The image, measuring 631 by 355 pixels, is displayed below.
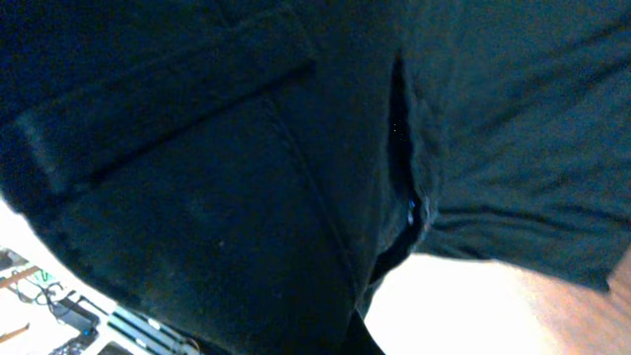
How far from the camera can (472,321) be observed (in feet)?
1.195

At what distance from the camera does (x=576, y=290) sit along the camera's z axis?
33.2 centimetres

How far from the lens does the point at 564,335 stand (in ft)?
1.142

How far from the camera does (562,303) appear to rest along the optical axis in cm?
33.9

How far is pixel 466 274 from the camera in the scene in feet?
1.147

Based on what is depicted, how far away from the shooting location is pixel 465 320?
0.366m

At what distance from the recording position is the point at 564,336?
349mm

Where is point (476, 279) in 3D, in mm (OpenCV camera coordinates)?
(175, 111, 349)

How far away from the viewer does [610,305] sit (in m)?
0.329

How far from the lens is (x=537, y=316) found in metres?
0.348

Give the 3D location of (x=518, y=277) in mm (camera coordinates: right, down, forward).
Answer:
(215, 106, 340)

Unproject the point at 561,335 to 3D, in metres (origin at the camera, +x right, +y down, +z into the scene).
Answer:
(0.269, 0.173, 0.349)
